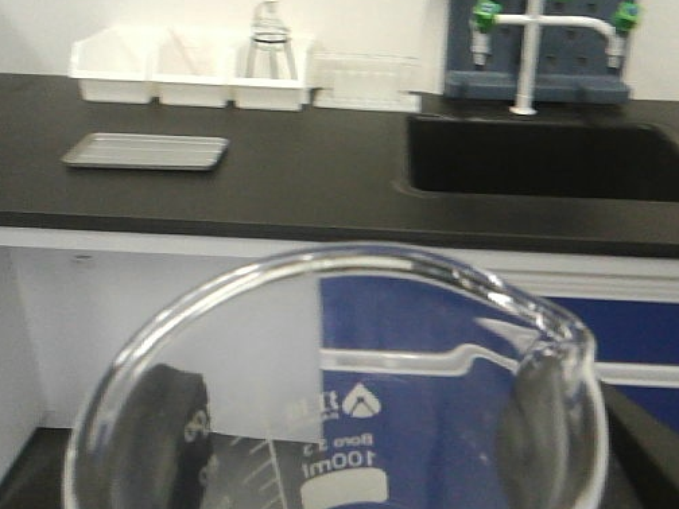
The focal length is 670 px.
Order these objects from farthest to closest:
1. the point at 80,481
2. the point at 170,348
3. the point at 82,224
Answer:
1. the point at 82,224
2. the point at 170,348
3. the point at 80,481

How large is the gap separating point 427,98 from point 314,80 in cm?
25.6

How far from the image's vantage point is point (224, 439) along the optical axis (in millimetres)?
118

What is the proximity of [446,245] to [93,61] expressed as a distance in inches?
37.55

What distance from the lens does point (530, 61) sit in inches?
52.95

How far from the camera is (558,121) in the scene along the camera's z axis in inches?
53.03

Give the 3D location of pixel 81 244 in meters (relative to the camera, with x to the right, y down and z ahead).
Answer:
(-0.356, -0.014, 0.933)

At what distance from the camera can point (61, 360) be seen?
1436 millimetres

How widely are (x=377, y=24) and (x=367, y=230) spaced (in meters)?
0.784

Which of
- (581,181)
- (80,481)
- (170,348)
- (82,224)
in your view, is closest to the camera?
(80,481)

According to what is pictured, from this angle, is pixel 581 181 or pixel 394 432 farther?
pixel 581 181

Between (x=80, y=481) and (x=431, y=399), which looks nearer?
(x=80, y=481)

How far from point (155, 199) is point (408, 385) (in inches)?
35.43

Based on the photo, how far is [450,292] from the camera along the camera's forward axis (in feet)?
0.381

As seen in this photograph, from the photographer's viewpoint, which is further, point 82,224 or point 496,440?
point 82,224

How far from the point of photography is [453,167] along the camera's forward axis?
1401mm

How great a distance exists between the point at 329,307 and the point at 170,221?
32.72 inches

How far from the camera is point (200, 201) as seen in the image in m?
0.964

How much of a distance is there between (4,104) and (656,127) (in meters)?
1.309

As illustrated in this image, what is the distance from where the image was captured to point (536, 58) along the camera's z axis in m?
1.457

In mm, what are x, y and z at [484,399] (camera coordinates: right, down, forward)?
(25, 25, 116)

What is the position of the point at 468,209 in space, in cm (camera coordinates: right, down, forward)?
(18.4, -6.5, 94.5)

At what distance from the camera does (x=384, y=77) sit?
55.32 inches
